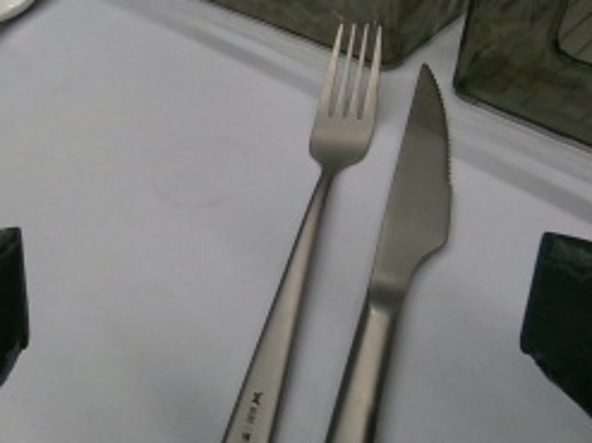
Q: Along the viewing direction, how far away is the fork at (312, 243)?
A: 17.8 centimeters.
Q: So how far away from us is pixel (286, 338) in this picture?
A: 15.6 centimeters.
Q: Estimate depth: pixel (382, 276).
A: 16.8 centimeters.
Q: I want to know how far the fork at (312, 243) is from pixel (382, 276).
A: 2.5 centimeters.
